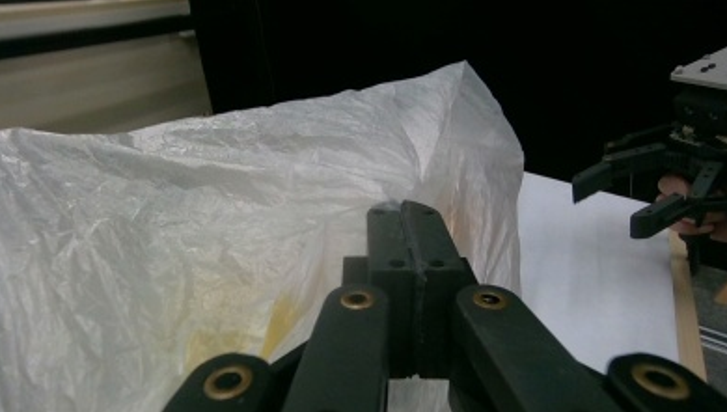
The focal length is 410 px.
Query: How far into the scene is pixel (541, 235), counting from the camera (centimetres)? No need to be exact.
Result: Approximately 46 cm
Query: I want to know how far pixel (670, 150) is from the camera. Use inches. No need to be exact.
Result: Approximately 13 in
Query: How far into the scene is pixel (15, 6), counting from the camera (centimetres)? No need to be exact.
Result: Approximately 129 cm
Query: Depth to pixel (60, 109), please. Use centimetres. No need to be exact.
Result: Approximately 136 cm
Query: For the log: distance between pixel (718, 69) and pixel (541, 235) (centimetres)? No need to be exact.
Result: Approximately 22 cm
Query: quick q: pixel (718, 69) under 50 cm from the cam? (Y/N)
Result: Y
